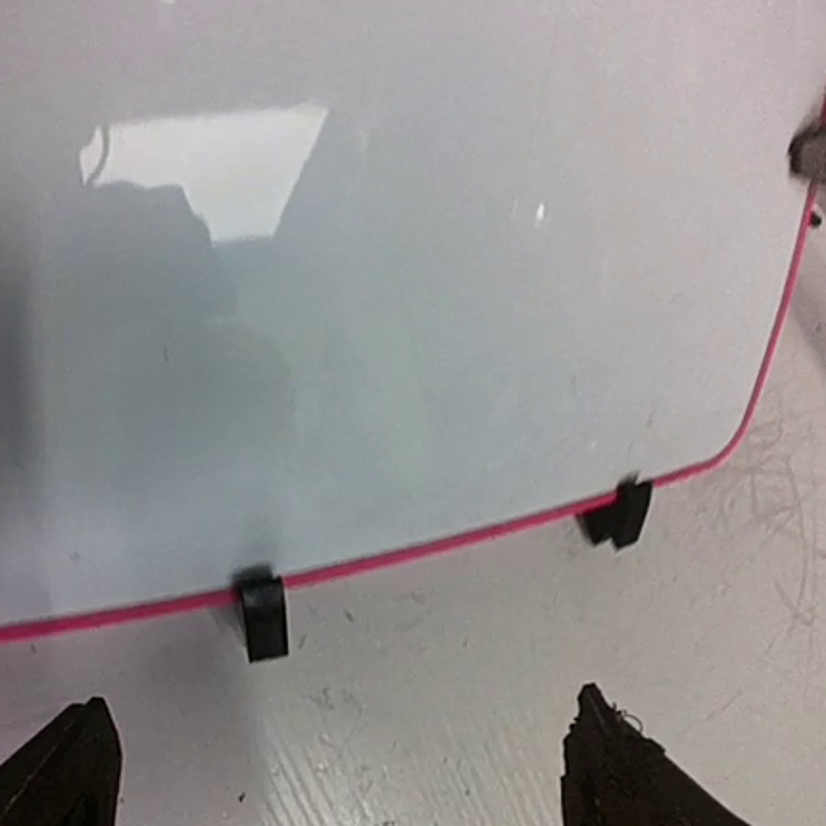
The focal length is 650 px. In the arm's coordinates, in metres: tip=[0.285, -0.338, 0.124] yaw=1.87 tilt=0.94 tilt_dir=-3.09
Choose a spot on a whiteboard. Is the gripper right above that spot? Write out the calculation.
Whiteboard: pixel (218, 266)
Where the gripper would land: (227, 716)
Offset right in the image ≈ -0.024 m
Offset up in the image ≈ 0.101 m
Image right, in the arm's axes = (cos(yaw), sin(yaw)) = (cos(1.87), sin(1.87)) = (-0.295, 0.956)
Image up, in the arm's axes = (-sin(yaw), cos(yaw)) = (-0.956, -0.295)
Move = offset right × image right + offset up × image up = -0.024 × (-0.295, 0.956) + 0.101 × (-0.956, -0.295) = (-0.089, -0.053) m
Goal = tip + move = (0.285, -0.338) + (-0.089, -0.053) = (0.196, -0.391) m
Distance to move = √((-0.089)² + (-0.053)²) = 0.104 m
Lined up (within 0.02 m)? 0.104 ≥ 0.02, so no
